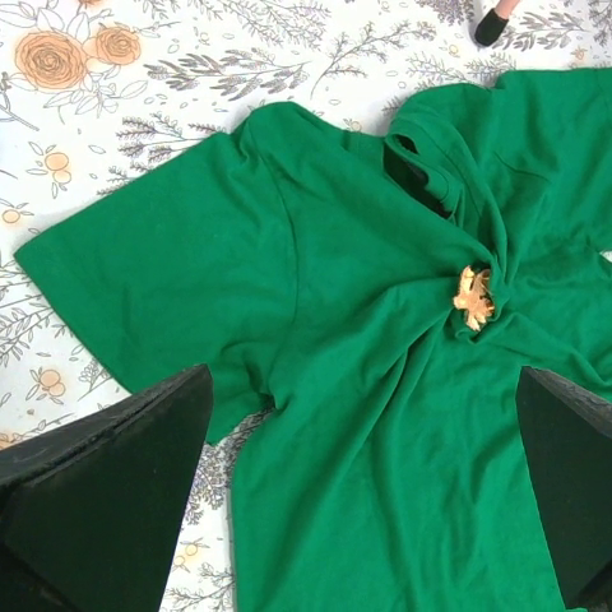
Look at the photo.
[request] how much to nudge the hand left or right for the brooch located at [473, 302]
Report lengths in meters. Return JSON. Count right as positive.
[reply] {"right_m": 0.074}
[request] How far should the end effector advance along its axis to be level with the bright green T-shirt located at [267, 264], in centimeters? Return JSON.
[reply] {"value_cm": 17.3}
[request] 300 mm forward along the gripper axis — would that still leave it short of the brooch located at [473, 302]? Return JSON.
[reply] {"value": false}
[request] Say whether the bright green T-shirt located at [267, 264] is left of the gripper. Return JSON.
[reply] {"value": true}
